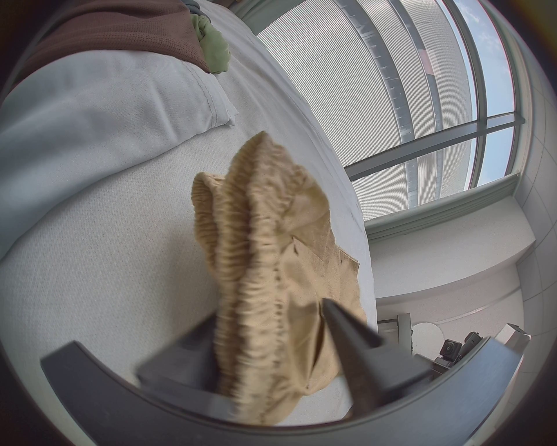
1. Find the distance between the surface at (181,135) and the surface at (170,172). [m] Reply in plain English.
My estimate is 0.032 m.
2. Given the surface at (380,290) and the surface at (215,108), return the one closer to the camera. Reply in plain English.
Should be the surface at (215,108).
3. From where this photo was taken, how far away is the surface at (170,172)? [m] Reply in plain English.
The depth is 0.095 m.
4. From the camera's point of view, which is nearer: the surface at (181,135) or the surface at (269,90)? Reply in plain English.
Looks like the surface at (181,135).
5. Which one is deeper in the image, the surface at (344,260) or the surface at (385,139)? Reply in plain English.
The surface at (385,139).
